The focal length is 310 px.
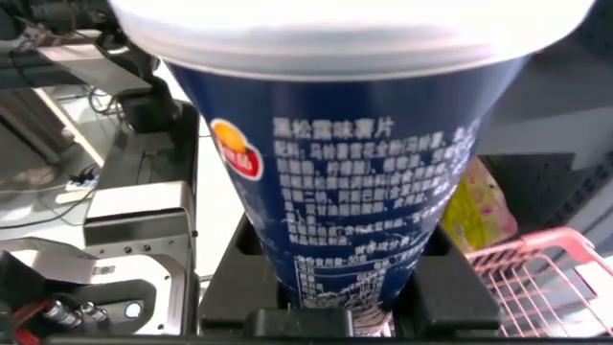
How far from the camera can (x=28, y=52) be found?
15.60 inches

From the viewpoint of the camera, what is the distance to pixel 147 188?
1.457 feet

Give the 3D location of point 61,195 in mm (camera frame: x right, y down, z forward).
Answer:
(-1191, 116, 1519)

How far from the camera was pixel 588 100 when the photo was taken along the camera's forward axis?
311 mm

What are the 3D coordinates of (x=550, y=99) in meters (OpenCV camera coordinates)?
(0.243, -0.073, 0.314)

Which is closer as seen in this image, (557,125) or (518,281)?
(557,125)

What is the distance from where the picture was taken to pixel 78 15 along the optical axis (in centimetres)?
37.4

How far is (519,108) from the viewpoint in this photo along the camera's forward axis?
1.006 ft

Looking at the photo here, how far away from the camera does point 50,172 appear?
162.5 centimetres

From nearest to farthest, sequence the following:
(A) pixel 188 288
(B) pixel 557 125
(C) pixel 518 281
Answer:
(B) pixel 557 125 → (A) pixel 188 288 → (C) pixel 518 281

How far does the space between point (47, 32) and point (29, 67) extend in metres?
0.06

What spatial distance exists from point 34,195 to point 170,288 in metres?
1.69

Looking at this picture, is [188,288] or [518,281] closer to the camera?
[188,288]

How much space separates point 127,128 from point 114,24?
0.561 feet

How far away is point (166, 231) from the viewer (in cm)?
42.8

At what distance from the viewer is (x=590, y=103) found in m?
0.31

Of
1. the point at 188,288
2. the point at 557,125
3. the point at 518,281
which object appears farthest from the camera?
the point at 518,281

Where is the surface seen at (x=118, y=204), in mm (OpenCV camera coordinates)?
(-254, 44, 423)

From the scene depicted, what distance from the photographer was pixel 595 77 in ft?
1.10

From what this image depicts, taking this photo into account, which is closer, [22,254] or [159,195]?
[22,254]

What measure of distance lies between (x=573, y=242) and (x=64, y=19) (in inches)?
27.69

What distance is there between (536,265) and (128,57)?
0.65m

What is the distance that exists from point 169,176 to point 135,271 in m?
0.14
